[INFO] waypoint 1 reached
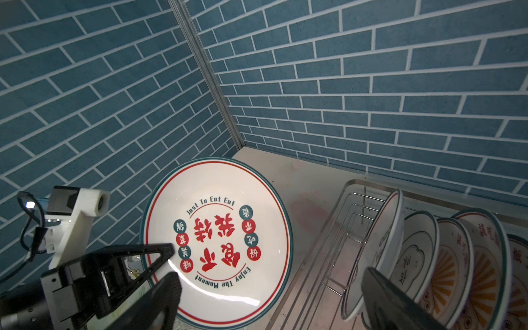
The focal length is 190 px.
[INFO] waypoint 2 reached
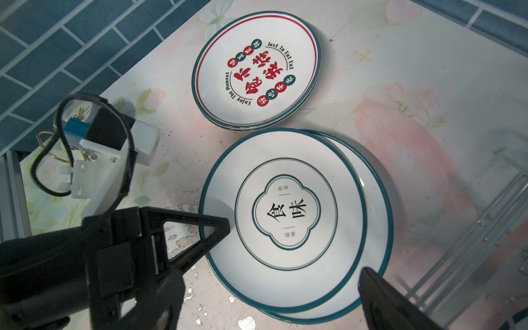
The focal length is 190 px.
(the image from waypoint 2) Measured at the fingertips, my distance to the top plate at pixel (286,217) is 12.8 cm.
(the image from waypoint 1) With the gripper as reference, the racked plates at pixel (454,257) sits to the right.
